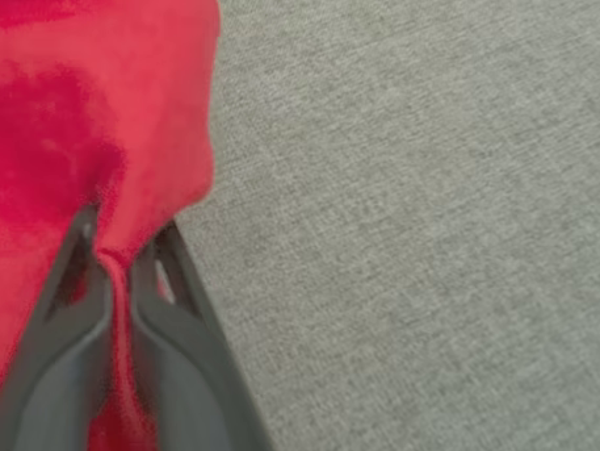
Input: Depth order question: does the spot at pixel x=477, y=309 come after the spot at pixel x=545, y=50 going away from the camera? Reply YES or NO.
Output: NO
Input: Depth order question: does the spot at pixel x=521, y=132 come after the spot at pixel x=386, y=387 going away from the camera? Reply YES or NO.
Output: YES
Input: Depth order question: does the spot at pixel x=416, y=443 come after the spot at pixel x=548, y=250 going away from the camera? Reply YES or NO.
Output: NO
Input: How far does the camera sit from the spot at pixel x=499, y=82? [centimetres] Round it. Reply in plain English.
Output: The spot at pixel x=499, y=82 has a depth from the camera of 19 cm.
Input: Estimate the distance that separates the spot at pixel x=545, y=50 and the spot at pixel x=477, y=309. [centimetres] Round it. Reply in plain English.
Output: In the real scene, the spot at pixel x=545, y=50 and the spot at pixel x=477, y=309 are separated by 8 cm, point to point.
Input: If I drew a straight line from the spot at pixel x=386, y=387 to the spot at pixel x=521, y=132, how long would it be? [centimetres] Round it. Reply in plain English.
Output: The estimated distance from the spot at pixel x=521, y=132 to the spot at pixel x=386, y=387 is 8 cm.
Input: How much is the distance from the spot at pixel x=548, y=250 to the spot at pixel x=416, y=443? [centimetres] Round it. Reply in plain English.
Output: Between the spot at pixel x=548, y=250 and the spot at pixel x=416, y=443, the distance is 6 cm.
